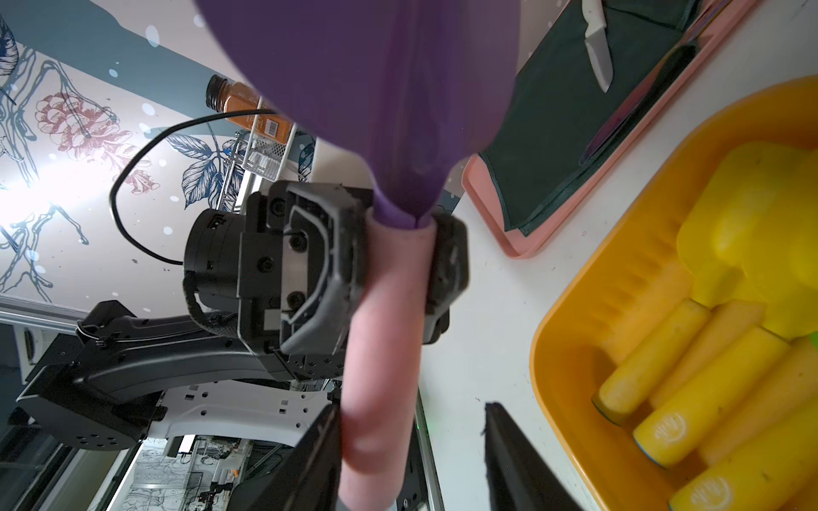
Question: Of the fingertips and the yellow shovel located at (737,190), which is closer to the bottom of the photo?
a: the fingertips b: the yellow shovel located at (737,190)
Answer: a: the fingertips

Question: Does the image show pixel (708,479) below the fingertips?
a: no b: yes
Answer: b: yes

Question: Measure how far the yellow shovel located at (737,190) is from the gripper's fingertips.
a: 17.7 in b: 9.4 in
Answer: b: 9.4 in

